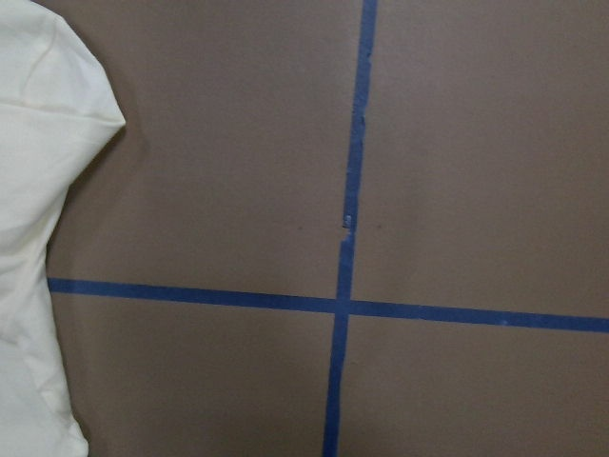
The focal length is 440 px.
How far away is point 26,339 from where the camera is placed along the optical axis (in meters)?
0.294

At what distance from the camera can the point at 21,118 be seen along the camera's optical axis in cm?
30.2

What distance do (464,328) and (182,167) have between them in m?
0.225

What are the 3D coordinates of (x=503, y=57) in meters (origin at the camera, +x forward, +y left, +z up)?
(0.304, -0.137, 0.117)

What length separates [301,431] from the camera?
0.302 meters

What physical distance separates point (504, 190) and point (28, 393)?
35.4cm

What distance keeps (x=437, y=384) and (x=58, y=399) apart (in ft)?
0.846

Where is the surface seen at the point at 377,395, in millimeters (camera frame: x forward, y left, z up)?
(302, -49, -116)

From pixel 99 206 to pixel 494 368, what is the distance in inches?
11.62

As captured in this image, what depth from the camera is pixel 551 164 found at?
0.303m

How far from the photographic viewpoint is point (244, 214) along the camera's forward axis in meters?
0.305

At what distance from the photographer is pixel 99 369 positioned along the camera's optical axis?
30.3 cm

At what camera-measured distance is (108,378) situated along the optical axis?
0.303 m

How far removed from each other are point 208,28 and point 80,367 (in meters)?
0.252

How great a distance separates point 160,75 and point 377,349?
0.243 meters

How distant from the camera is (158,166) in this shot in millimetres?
306

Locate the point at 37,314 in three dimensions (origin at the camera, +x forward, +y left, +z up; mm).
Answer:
(294, 179, -59)

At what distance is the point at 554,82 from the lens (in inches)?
11.96
